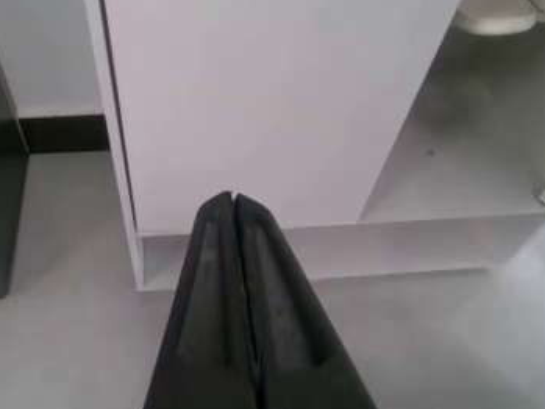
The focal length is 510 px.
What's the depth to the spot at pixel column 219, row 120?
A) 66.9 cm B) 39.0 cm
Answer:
B) 39.0 cm
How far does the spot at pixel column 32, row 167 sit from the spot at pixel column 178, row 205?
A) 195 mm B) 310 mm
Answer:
B) 310 mm
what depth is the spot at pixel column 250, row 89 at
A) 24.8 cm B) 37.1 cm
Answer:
B) 37.1 cm
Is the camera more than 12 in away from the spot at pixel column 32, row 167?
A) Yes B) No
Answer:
A) Yes
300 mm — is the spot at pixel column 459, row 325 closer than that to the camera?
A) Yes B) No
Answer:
B) No
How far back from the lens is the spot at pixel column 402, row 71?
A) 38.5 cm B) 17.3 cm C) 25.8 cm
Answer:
A) 38.5 cm
